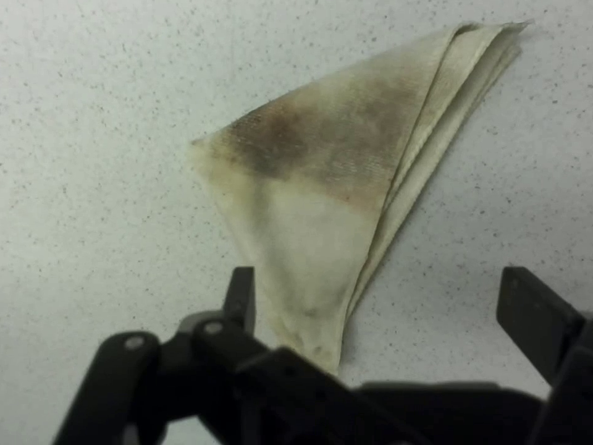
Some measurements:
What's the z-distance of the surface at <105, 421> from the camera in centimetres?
Approximately 8.4 centimeters.
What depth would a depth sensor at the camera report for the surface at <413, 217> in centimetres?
Approximately 30.3 centimeters.
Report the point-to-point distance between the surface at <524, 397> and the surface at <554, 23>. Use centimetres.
Approximately 23.4 centimeters.
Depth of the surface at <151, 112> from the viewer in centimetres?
Approximately 29.6 centimeters.
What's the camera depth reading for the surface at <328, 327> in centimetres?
Approximately 32.9 centimeters.
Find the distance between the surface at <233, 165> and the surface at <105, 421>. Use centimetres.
Approximately 21.3 centimeters.
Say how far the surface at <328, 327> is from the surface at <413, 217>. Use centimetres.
Approximately 10.0 centimeters.
